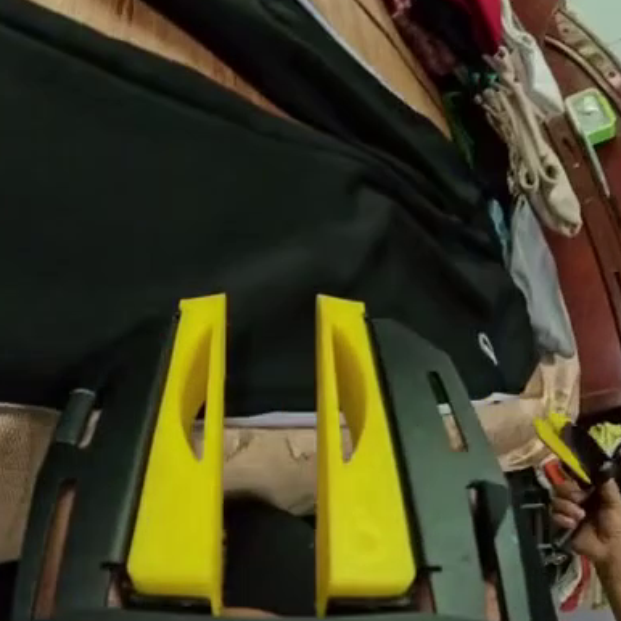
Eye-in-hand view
I want to know how far point (613, 66) is from the camera.
(A) 27.9 cm (B) 149.3 cm (C) 85.4 cm (D) 48.8 cm
B
closer one? point (618, 63) / point (172, 222)
(A) point (172, 222) (B) point (618, 63)
A
Distance between point (613, 66) and point (515, 333) please
(A) 158.2 cm (B) 78.0 cm
A
